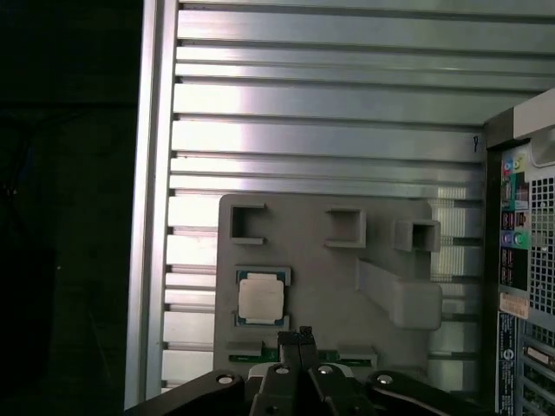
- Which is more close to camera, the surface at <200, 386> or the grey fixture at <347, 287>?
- the surface at <200, 386>
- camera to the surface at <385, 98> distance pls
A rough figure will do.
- 361 mm
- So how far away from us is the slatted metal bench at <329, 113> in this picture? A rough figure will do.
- 361 mm
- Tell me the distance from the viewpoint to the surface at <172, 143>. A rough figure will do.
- 361 mm
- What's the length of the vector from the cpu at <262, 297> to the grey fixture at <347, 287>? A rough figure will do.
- 87 mm
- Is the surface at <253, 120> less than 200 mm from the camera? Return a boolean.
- false
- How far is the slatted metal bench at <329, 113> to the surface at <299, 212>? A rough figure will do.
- 109 mm
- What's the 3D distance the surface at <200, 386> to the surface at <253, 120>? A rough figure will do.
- 301 mm
